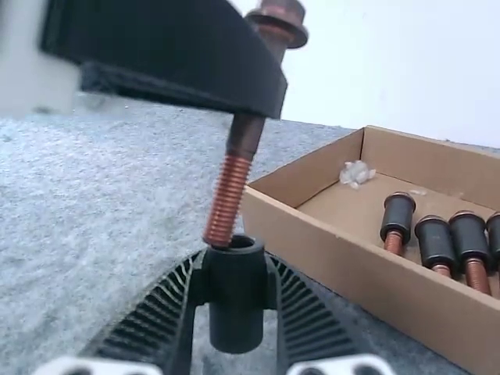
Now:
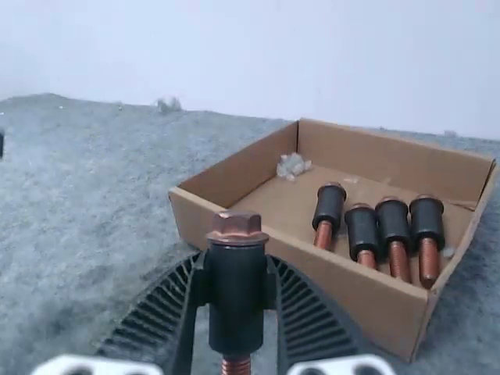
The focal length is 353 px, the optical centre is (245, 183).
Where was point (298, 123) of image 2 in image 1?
[363, 131]
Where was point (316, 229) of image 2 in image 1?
[384, 239]
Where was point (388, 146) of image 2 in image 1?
[463, 158]
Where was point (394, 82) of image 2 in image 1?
[465, 93]
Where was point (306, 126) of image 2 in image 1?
[372, 135]
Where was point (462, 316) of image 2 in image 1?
out of view
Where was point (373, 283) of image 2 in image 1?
[459, 296]
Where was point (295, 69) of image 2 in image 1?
[359, 77]
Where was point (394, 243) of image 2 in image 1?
[472, 259]
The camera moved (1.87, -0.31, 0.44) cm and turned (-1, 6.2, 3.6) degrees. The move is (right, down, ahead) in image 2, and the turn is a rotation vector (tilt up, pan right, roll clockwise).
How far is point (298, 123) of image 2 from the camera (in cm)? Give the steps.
Same point in image 1: (363, 131)
Lens distortion: small
With the camera's turn undone = (363, 131) rotated by (1, -6.2, -3.6) degrees = (319, 120)
Parallax in x = 319 - 298 = 21 px
Pixels from centre = 319 - 245 = 74 px
Depth = (focal length * move right - pixels from centre * move ahead) / parallax = (353 * 1.87 - 74 * 0.44) / 21 = (660.11 - 32.56) / 21 = 627.55 / 21 = 29.9 cm
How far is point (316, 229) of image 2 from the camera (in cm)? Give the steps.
Same point in image 1: (384, 239)
Lens distortion: small
With the camera's turn undone = (384, 239) rotated by (1, -6.2, -3.6) degrees = (344, 223)
Parallax in x = 344 - 316 = 28 px
Pixels from centre = 344 - 245 = 99 px
Depth = (focal length * move right - pixels from centre * move ahead) / parallax = (353 * 1.87 - 99 * 0.44) / 28 = (660.11 - 43.56) / 28 = 616.55 / 28 = 22.0 cm
